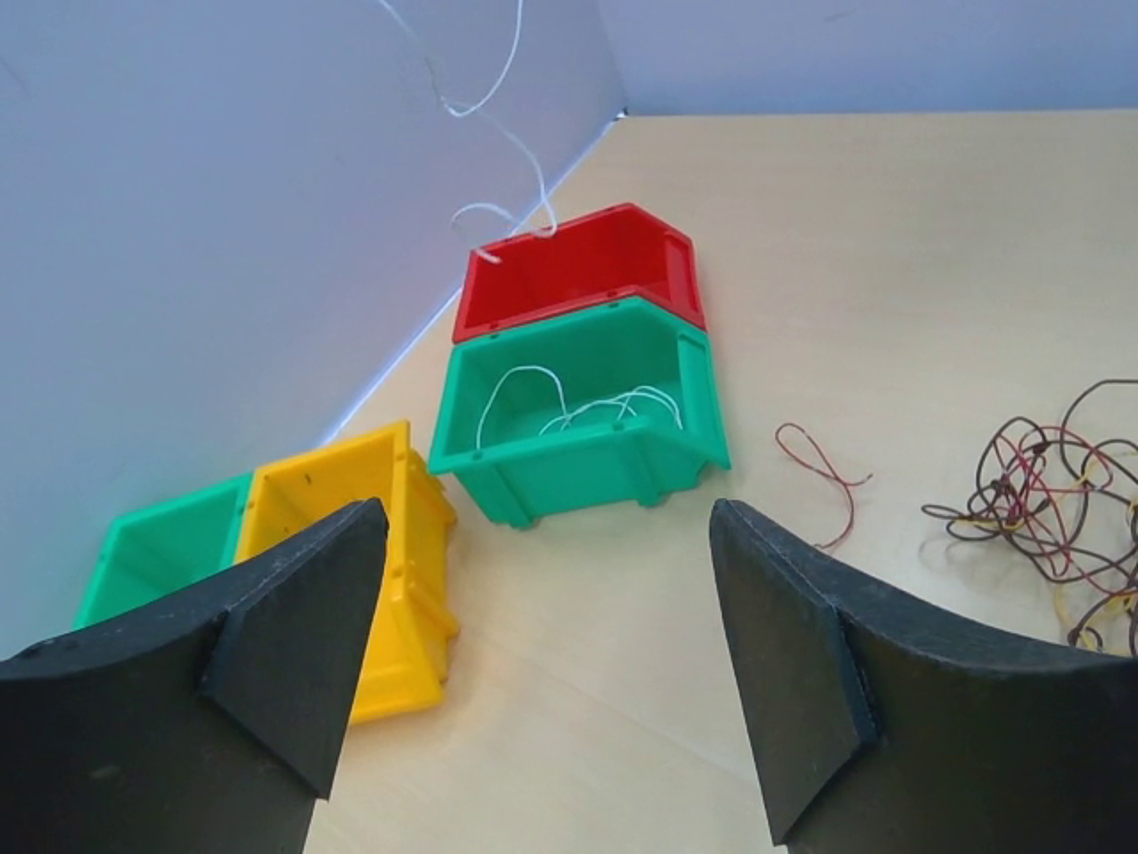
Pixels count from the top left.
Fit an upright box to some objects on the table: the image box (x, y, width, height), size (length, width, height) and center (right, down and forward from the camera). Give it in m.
- red wire: [982, 425, 144, 171], [0.079, 0.057, 0.035], [0.253, 0.032, 0.353] m
- green plastic bin: [430, 297, 301, 231], [0.175, 0.117, 0.083], [0.011, -0.005, 0.467] m

